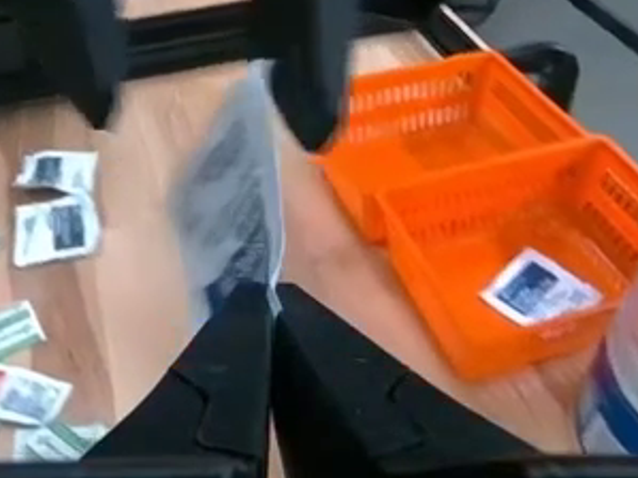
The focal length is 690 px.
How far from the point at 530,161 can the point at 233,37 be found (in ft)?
0.969

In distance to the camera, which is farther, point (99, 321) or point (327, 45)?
point (99, 321)

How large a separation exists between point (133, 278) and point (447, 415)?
380mm

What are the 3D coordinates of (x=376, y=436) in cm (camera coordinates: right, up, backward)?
(0.5, -1.7, -6.4)

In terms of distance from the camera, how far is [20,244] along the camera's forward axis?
1.426 feet

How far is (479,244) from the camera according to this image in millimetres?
456

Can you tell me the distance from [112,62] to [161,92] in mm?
471

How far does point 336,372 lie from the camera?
0.076 metres

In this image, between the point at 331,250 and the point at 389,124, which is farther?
the point at 389,124

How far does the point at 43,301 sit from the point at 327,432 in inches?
14.79

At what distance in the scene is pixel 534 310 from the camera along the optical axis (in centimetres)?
42.2

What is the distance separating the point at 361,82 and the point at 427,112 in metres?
0.062

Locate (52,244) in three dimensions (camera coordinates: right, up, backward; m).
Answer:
(-0.176, -0.004, -0.436)

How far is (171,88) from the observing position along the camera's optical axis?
0.569m

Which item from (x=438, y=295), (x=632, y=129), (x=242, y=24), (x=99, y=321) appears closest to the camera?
(x=438, y=295)

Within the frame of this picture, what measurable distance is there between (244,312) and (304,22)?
0.233 feet

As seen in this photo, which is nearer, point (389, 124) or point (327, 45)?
point (327, 45)

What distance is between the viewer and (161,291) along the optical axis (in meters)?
0.419

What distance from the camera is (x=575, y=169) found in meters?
0.454

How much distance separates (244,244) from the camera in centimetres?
11.8

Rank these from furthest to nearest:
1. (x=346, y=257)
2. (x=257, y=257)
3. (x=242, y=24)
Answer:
(x=242, y=24), (x=346, y=257), (x=257, y=257)

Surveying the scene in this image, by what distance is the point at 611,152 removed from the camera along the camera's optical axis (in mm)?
444

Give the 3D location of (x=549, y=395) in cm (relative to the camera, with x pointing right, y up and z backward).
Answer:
(11.7, -8.1, -38.8)
